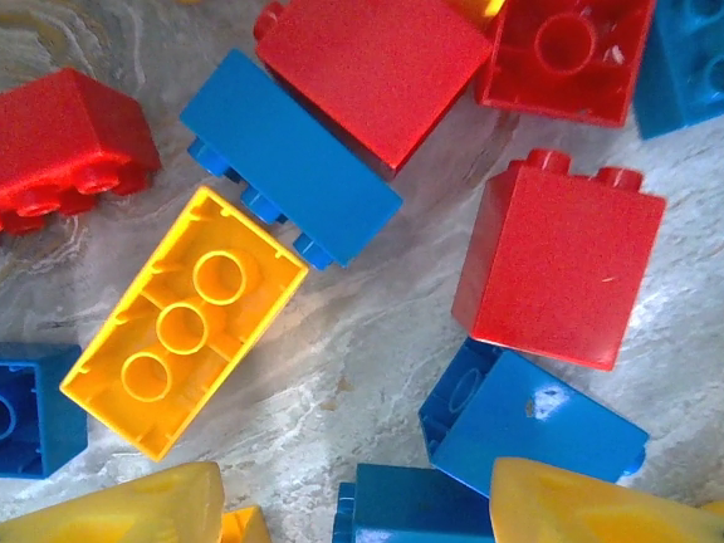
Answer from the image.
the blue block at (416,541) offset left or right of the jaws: 0.015 m right
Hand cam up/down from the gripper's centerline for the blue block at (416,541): down
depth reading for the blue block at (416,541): 0.114 m
